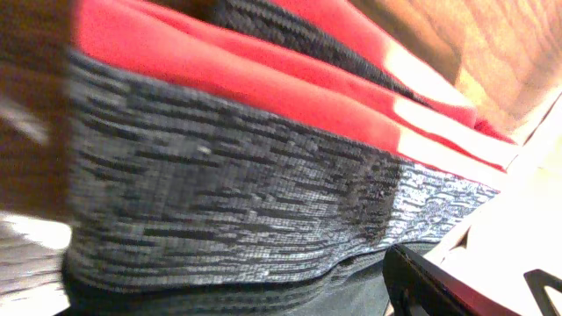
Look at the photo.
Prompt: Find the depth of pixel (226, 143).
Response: roughly 0.061 m

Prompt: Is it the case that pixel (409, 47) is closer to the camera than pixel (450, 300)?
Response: no

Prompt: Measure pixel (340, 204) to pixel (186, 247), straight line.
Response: roughly 0.049 m

